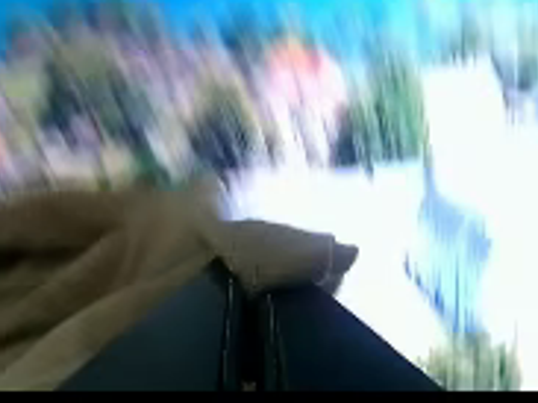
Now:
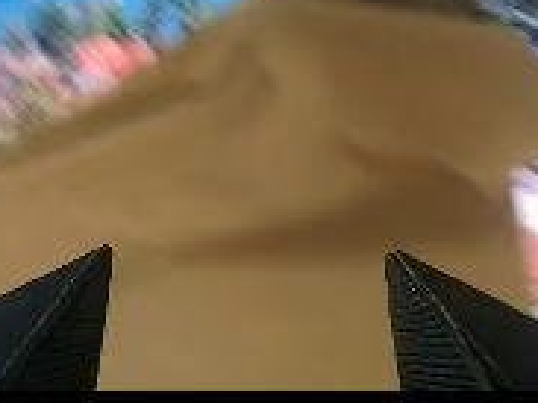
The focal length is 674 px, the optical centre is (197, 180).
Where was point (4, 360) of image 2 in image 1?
on the gripper
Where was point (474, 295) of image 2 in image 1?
on the gripper
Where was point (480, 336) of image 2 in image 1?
on the gripper
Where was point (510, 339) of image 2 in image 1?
on the gripper
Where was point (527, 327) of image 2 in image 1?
on the gripper
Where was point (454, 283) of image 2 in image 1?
on the gripper
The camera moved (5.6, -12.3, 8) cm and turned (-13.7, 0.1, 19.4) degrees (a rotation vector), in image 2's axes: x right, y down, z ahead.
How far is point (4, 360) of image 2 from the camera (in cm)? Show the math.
Same point in image 1: it moves with the camera, so can't triangulate
Depth by eye ≈ 12.2 cm
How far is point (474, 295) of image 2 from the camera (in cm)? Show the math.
Same point in image 1: it moves with the camera, so can't triangulate
Depth by eye ≈ 14.2 cm
